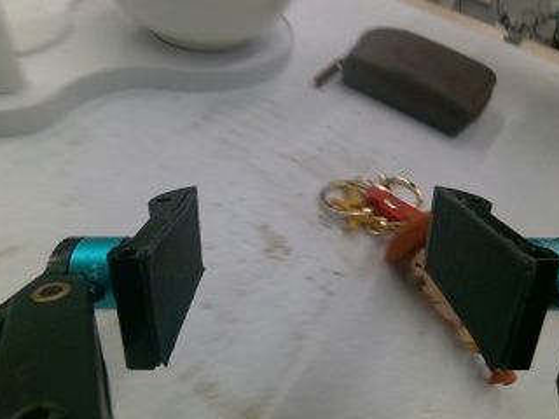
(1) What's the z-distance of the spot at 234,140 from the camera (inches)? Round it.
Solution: The spot at 234,140 sits about 9 inches away.
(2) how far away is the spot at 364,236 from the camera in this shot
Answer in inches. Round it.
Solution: I'd say 8 inches.
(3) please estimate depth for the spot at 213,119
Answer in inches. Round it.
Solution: Its depth is about 9 inches.
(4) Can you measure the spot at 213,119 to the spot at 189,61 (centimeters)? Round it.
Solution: Straight line: 5 centimeters.
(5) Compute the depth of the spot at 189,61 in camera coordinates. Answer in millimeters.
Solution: Approximately 252 millimeters.
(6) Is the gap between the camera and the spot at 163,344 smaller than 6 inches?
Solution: Yep
